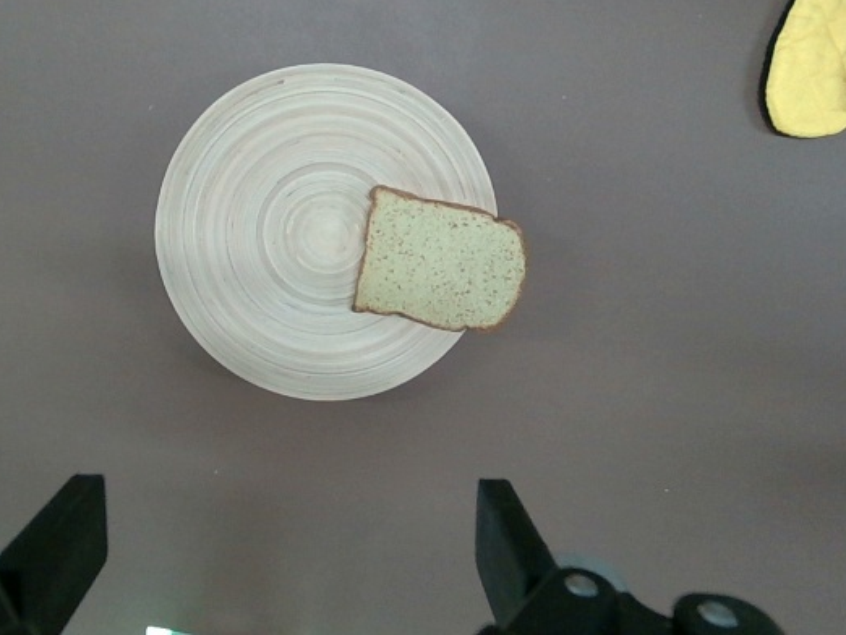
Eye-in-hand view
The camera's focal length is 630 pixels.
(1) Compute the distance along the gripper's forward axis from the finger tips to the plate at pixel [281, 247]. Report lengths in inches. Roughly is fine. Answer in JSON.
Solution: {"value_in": 17}
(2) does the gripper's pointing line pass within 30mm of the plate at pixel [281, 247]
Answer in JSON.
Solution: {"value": false}
